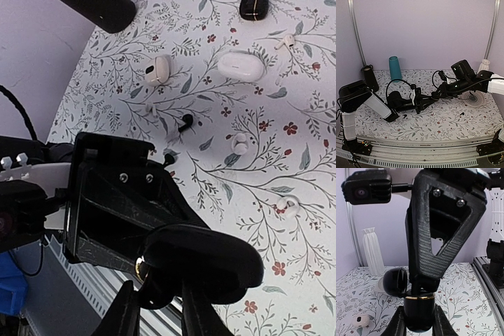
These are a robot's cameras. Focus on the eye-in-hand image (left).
From the lid at <212, 262>, how far is the surface at <196, 234> in millimetres? Number only.
13
Along the viewing direction, how far away is the lid at <212, 262> in millimetres? Number only.
85
Going by depth from the camera, is the surface at <55, 22> the nearer one relative to the surface at <192, 313>? Yes or no?
no
Tell me the depth offset from the surface at <242, 95> to the surface at <96, 49>. Use millimetres. Number only.
231
If you measured from the camera, would the surface at <69, 266> or the surface at <319, 301> be closer?
surface at <319, 301>
Range to the surface at <196, 234> in millimetres? Number only.
89
Between the surface at <192, 313> and the surface at <55, 22>, what's the distance in millimetres? Number only.
734
Please determine how far apart the surface at <319, 301> and the surface at <96, 49> are. Use millimetres. Number only.
666
